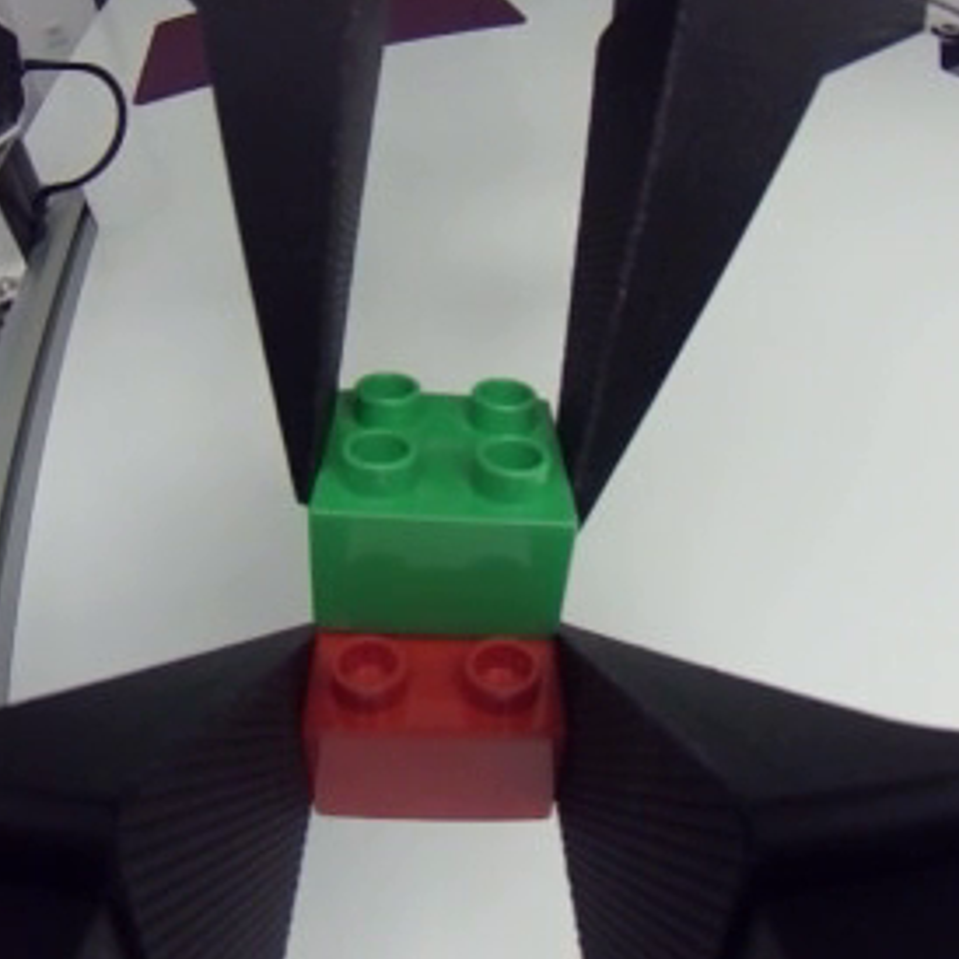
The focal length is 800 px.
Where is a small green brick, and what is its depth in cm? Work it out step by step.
Location: (442, 519)
Edge pixels: (309, 501), (571, 511)
Apparent size = √((571 − 309)² + (511 − 501)²) = 262 px
Physical size ≈ 3.3 cm
Distance from the camera = focal length × physical size / apparent size = 800 × 3.3 / 262 = 10.1 cm
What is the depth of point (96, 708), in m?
0.060
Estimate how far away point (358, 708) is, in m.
0.095
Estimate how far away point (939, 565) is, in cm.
25.9
